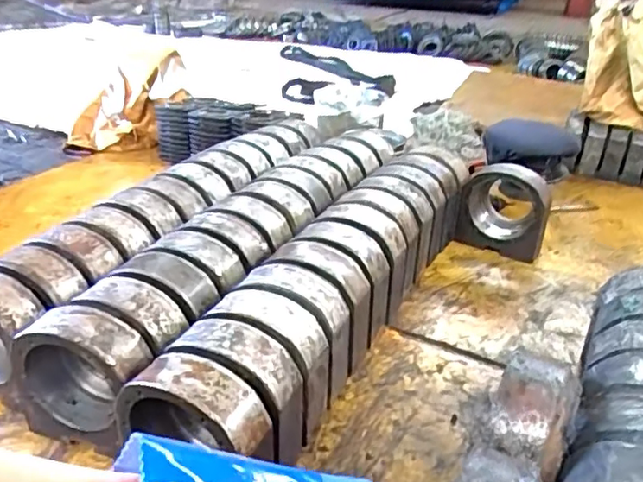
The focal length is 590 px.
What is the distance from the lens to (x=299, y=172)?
4.921 feet

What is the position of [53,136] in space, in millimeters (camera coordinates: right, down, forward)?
(-1028, -399, 2270)

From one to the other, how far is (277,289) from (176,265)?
0.686ft

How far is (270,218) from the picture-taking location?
52.88 inches

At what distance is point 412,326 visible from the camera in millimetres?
1354

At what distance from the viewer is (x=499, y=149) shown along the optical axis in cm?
182.7

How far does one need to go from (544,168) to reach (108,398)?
143.5 cm

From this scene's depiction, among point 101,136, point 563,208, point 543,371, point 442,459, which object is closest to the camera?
point 543,371

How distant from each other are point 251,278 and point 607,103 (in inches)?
62.13

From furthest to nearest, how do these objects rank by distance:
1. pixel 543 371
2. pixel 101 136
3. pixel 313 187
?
pixel 101 136
pixel 313 187
pixel 543 371

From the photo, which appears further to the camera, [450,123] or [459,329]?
[450,123]

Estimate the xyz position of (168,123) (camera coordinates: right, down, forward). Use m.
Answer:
(-0.566, -0.435, 2.185)

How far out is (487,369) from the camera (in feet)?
4.029

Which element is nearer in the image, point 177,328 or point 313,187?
point 177,328

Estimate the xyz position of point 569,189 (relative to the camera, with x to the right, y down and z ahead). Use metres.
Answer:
(0.838, -0.174, 2.005)

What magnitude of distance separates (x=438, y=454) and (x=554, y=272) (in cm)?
72.4

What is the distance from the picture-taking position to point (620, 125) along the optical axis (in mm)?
2059

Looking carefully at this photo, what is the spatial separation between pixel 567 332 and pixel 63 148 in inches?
72.51

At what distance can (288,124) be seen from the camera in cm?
185.3

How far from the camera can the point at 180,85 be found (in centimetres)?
243.0

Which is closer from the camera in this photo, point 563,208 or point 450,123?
point 563,208

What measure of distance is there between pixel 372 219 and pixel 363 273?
152 mm

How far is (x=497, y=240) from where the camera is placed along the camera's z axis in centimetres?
164.2
